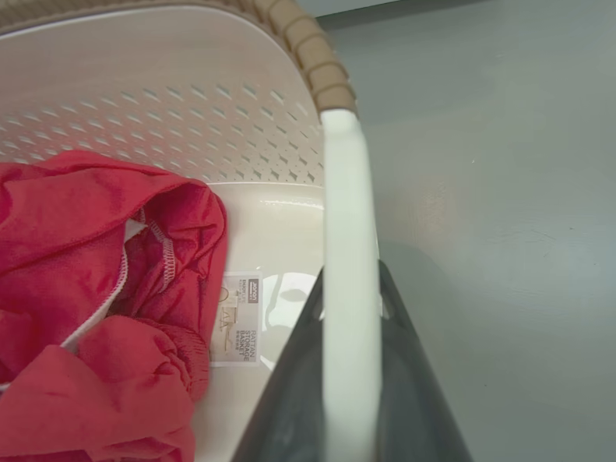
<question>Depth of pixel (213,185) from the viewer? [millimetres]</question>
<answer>about 243 millimetres</answer>
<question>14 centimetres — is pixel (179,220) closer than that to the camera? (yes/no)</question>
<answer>no</answer>
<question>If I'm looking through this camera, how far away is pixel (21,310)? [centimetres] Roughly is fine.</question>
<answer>about 19 centimetres</answer>
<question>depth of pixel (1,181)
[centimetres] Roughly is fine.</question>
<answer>about 19 centimetres</answer>
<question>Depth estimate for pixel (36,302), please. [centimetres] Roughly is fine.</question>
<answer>about 19 centimetres</answer>
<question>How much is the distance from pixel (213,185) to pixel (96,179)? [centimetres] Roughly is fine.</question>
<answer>about 6 centimetres</answer>
